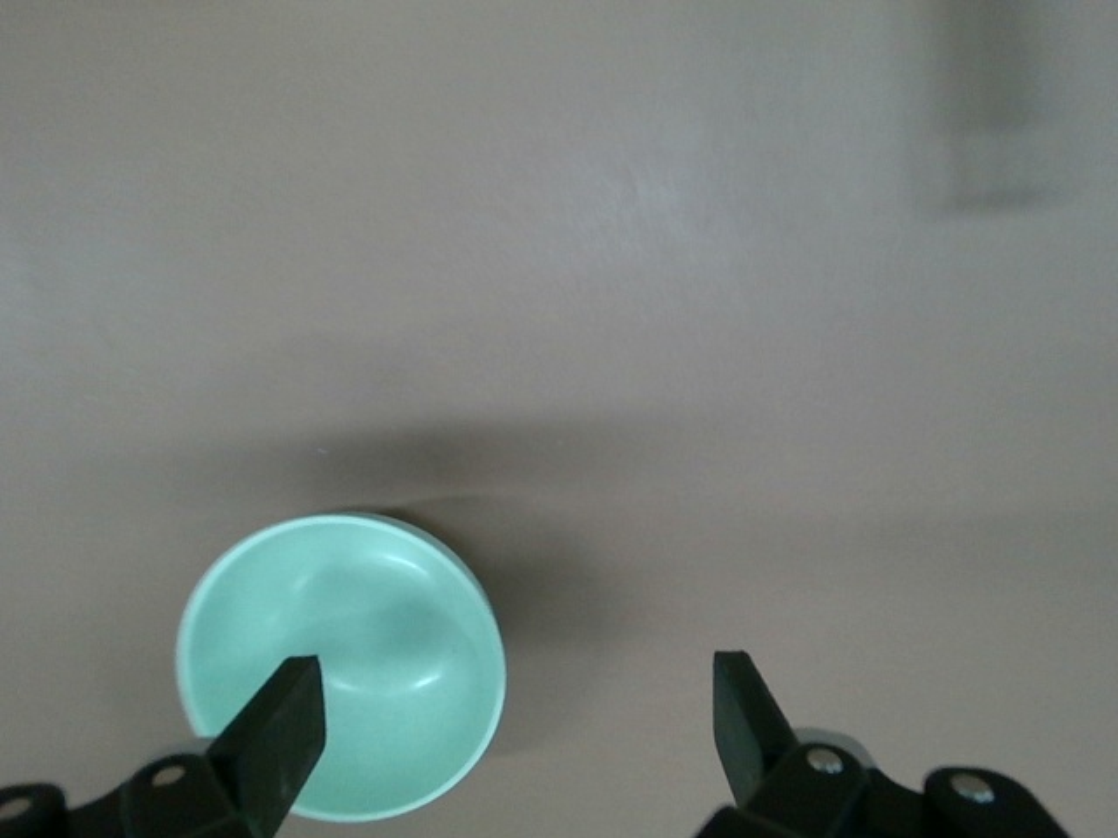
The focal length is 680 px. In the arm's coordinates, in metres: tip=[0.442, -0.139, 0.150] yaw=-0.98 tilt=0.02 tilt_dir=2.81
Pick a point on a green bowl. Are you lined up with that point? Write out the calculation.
Green bowl: pixel (362, 592)
Spot straight below the gripper: (542, 507)
Offset right in the image ~ -0.085 m
Offset up in the image ~ -0.038 m
Image right, in the arm's axes = (cos(yaw), sin(yaw)) = (cos(-0.98), sin(-0.98)) = (0.557, -0.830)
Image up, in the arm's axes = (-sin(yaw), cos(yaw)) = (0.830, 0.557)
Move = offset right * image right + offset up * image up = -0.085 * (0.557, -0.830) + (-0.038) * (0.830, 0.557) = (-0.079, 0.049) m
Goal = tip + move = (0.442, -0.139) + (-0.079, 0.049) = (0.363, -0.090) m
Length of the move = sqrt((-0.079)**2 + 0.049**2) = 0.093 m
Lined up (within 0.02 m)? 0.093 >= 0.02, so no
